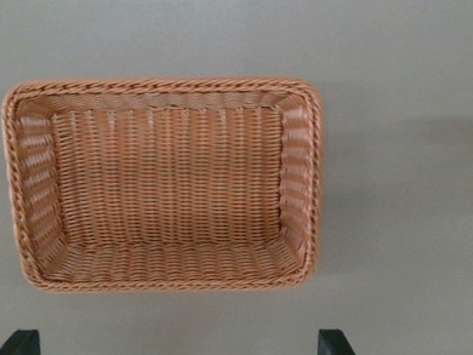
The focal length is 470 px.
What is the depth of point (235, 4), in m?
0.533
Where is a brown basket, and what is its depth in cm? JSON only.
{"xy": [161, 184], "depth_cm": 57.9}
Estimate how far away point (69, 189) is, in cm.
57.8
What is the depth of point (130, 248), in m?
0.594
